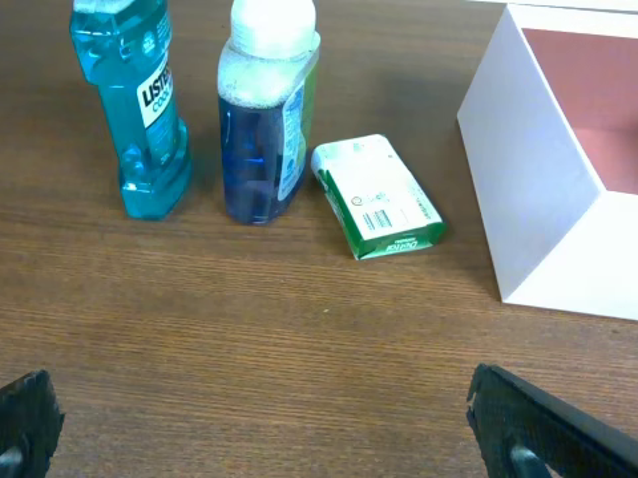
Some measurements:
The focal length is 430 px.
How far apart sideways are the gripper tips and the teal mouthwash bottle @ (118, 27), and in what direction?
a. left by 66 millimeters
b. right by 66 millimeters
a. left by 66 millimeters
Please give the horizontal and the vertical move that line up the jaws with the white cap @ (273, 24).
a. right by 1 millimeter, up by 74 millimeters
b. right by 1 millimeter, down by 74 millimeters
a. right by 1 millimeter, up by 74 millimeters
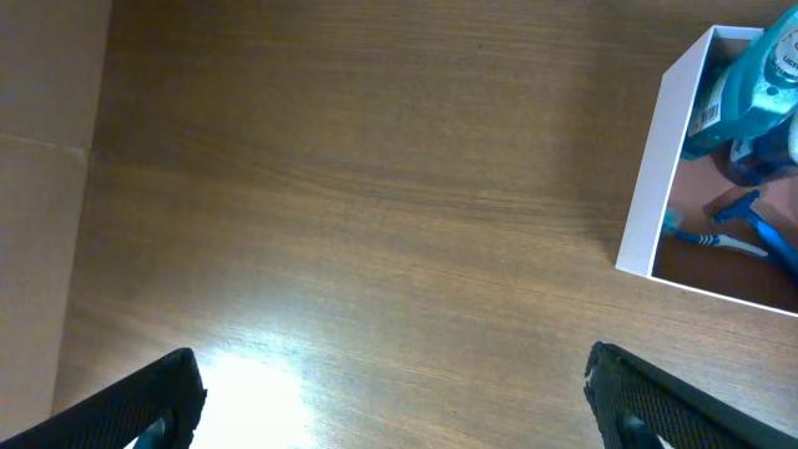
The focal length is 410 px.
How far apart sideways are the gripper tips and the toothbrush @ (718, 241), and in what direction?
a. right by 287 millimeters
b. left by 287 millimeters
a. right by 287 millimeters
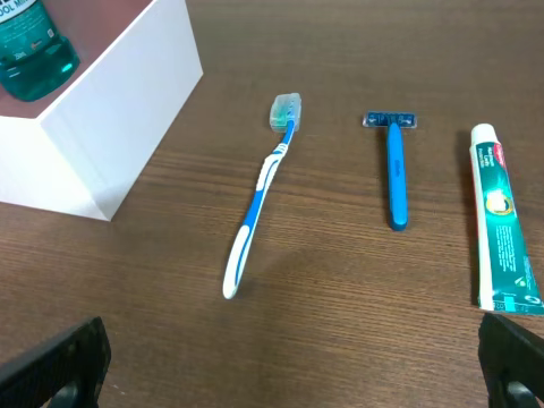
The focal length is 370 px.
How far apart sideways are the gripper tips and the teal Colgate toothpaste tube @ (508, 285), and in what direction?
a. right by 127 millimeters
b. left by 127 millimeters
a. right by 127 millimeters
